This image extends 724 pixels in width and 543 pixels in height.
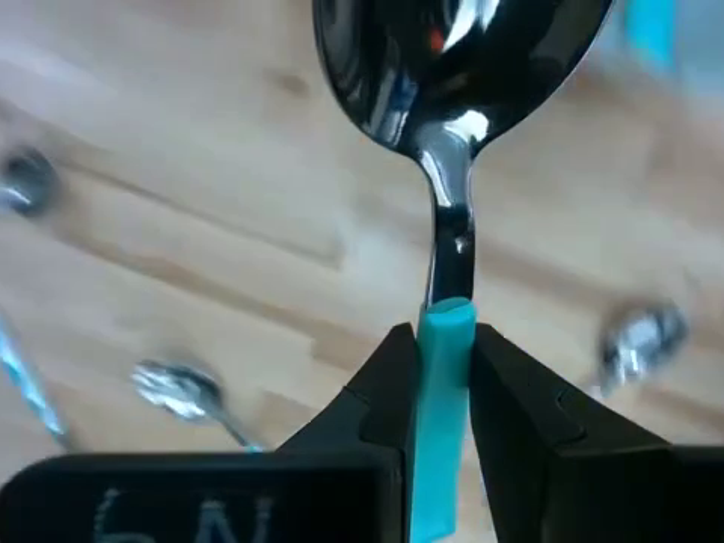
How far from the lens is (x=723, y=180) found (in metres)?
0.23

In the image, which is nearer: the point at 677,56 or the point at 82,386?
the point at 677,56

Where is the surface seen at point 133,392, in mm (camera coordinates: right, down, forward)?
(-142, 76, 319)

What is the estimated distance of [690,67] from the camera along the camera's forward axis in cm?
22.1

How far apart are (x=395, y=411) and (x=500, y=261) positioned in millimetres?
207

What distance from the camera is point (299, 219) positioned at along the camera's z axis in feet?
0.90

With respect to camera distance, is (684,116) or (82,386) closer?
(684,116)

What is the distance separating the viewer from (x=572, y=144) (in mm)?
240

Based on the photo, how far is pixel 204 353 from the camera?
305 millimetres

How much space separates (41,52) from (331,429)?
0.30 m

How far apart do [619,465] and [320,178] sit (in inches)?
9.29

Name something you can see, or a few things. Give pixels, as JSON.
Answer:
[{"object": "teal-handled spoon", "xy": [445, 227]}]

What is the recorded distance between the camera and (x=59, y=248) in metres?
0.30

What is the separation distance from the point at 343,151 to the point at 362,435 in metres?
0.22

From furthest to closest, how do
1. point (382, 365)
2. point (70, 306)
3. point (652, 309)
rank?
point (70, 306) → point (652, 309) → point (382, 365)

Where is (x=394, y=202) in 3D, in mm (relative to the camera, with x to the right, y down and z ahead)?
(18, -37, 263)

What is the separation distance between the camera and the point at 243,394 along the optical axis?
307 millimetres

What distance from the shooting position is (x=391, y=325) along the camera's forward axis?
28.1cm
